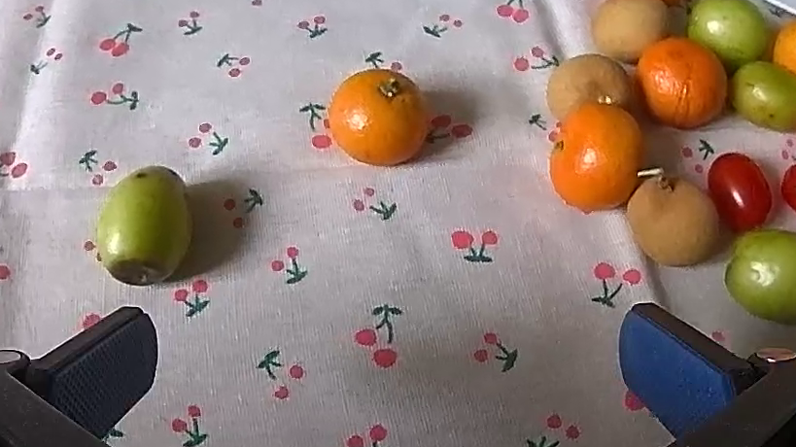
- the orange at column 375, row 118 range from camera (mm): 217
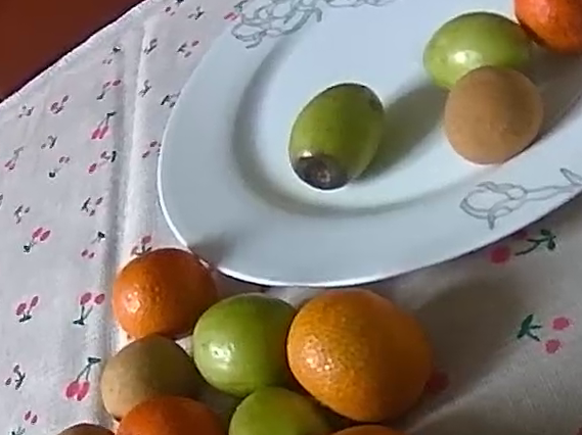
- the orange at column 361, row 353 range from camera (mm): 172
